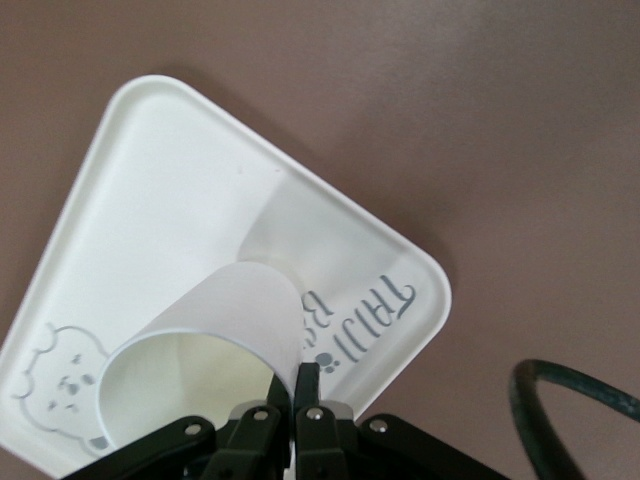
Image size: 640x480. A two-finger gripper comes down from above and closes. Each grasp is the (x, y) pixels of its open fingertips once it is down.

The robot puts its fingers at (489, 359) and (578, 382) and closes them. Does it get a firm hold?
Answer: Yes

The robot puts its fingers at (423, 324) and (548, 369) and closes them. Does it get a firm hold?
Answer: No

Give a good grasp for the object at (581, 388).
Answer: [[497, 350], [621, 401]]

